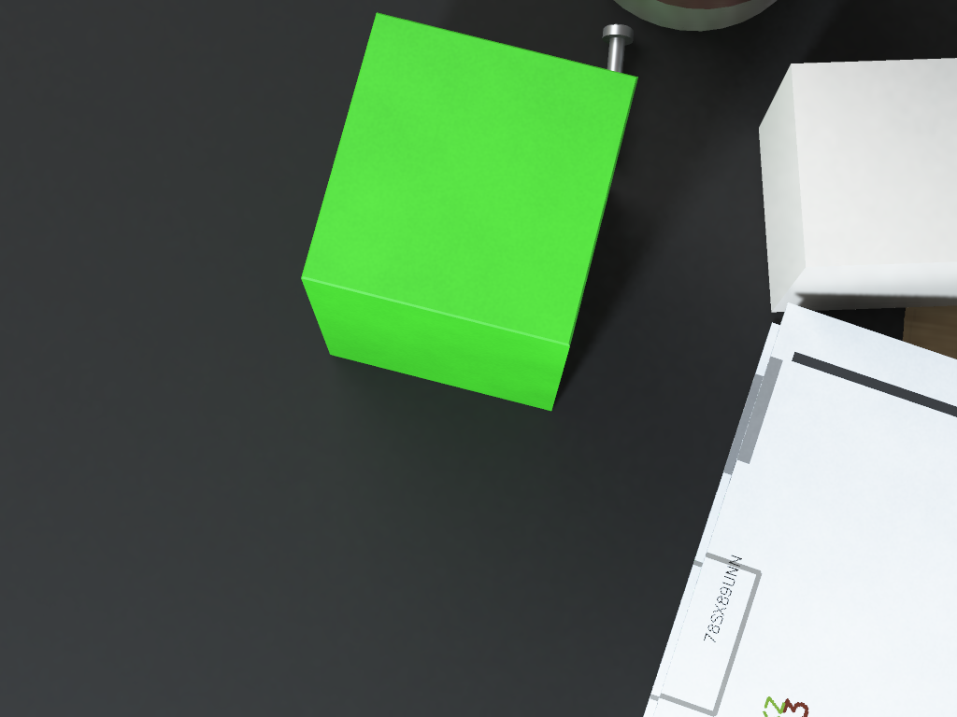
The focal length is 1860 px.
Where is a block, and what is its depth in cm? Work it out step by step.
Pixel: (464, 209)
Edges: (330, 177), (596, 244)
Apparent size = √((596 − 330)² + (244 − 177)²) = 274 px
Actual size ≈ 5.5 cm
Distance from the camera = focal length × actual size ÷ apparent size = 1860 × 5.5 ÷ 274 = 37.3 cm
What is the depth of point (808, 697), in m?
0.41
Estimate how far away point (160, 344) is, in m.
0.45
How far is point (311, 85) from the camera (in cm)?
46.3
